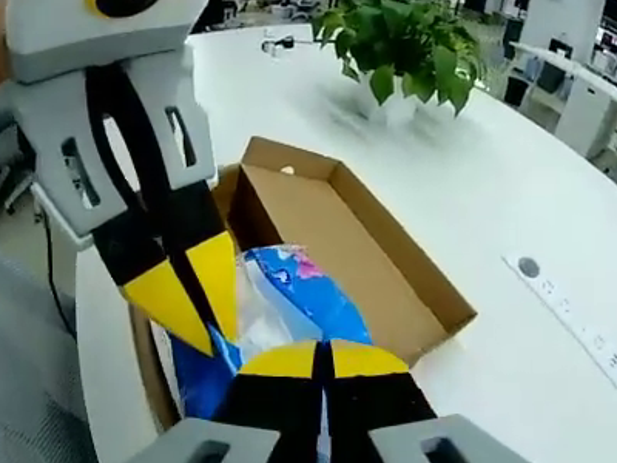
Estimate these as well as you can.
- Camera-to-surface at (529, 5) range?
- It's 3368 mm away.
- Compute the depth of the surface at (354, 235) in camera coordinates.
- Roughly 396 mm.
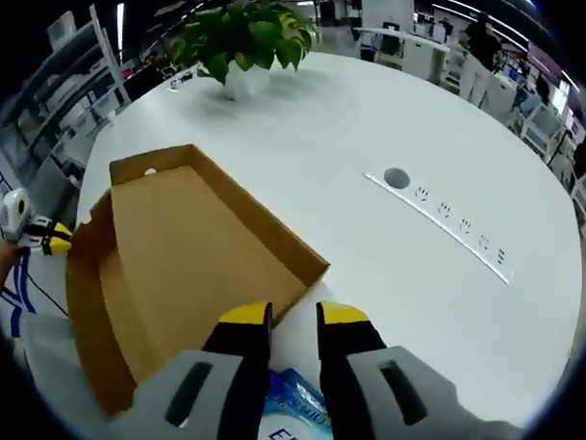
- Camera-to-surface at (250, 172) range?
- It's 310 mm away.
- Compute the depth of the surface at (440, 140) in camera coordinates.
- Roughly 307 mm.
